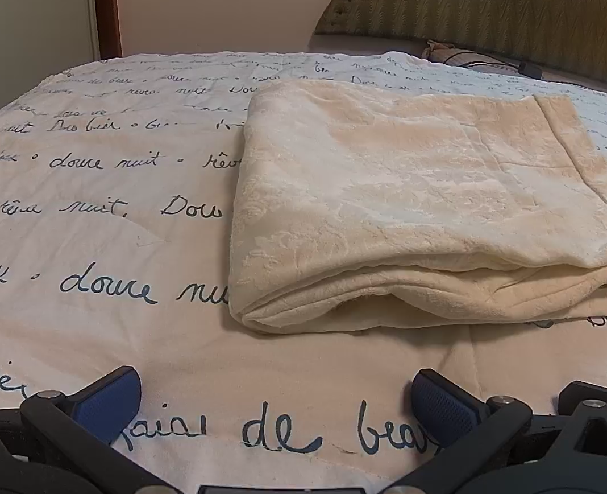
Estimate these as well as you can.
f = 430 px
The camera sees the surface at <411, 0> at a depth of 122.8 cm.
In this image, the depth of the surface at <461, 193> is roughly 20.8 cm.
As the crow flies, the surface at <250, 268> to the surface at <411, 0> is 142.2 cm.
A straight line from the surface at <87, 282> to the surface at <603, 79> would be 184.2 cm long.
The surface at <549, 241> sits 16.5 cm from the camera.
